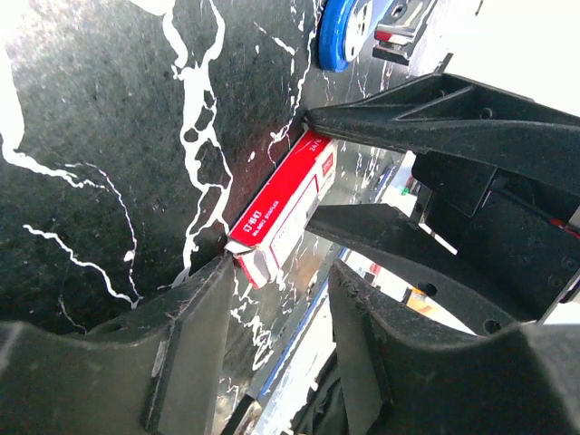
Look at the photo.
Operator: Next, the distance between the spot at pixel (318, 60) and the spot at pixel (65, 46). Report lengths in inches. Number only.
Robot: 4.5
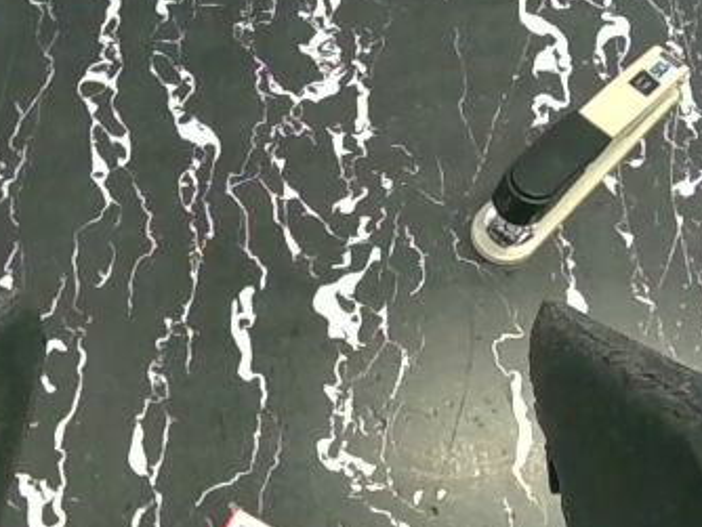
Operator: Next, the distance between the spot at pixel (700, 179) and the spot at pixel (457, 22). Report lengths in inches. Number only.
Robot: 6.7
